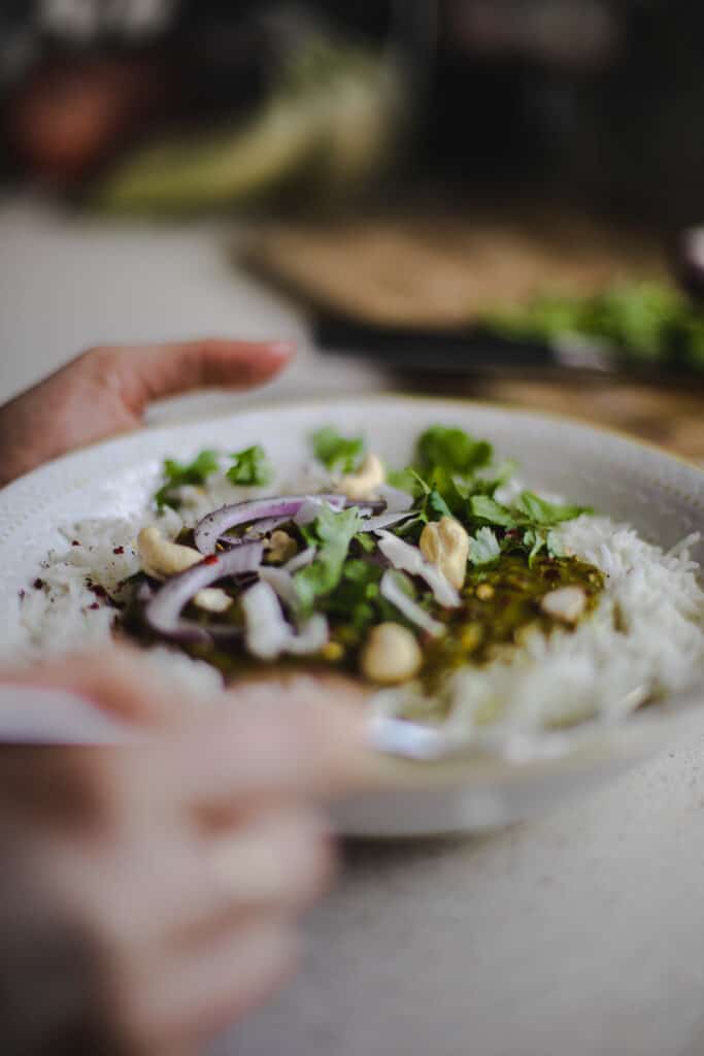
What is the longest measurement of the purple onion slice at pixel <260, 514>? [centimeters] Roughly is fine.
around 6 centimetres
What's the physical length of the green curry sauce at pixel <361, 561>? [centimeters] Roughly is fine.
around 14 centimetres
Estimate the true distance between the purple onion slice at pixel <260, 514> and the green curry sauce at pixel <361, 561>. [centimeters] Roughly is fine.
around 5 centimetres
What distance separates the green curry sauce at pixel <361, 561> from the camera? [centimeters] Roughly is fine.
around 44 centimetres
